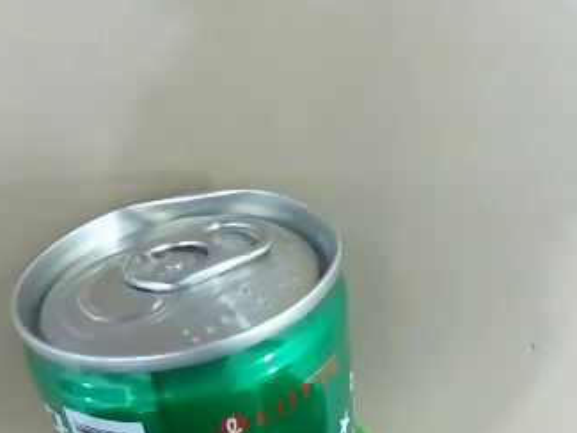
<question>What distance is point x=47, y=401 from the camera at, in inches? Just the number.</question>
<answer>3.7</answer>
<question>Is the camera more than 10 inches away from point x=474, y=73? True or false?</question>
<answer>false</answer>
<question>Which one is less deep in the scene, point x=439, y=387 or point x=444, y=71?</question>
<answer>point x=444, y=71</answer>
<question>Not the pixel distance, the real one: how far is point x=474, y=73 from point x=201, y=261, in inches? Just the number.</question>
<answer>2.7</answer>
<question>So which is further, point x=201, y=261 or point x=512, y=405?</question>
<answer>point x=512, y=405</answer>
